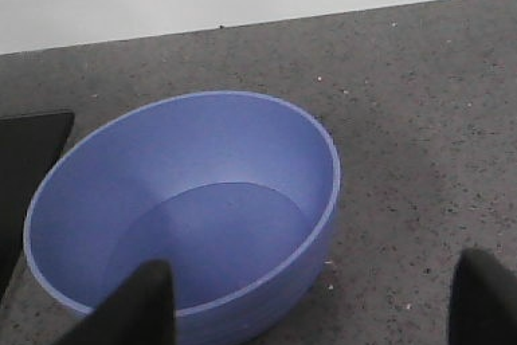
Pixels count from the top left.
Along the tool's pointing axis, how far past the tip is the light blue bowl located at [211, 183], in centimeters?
26.1
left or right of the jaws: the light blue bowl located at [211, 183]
left
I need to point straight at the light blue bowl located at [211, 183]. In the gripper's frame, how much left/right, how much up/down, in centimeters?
left: 6.1, down: 10.3
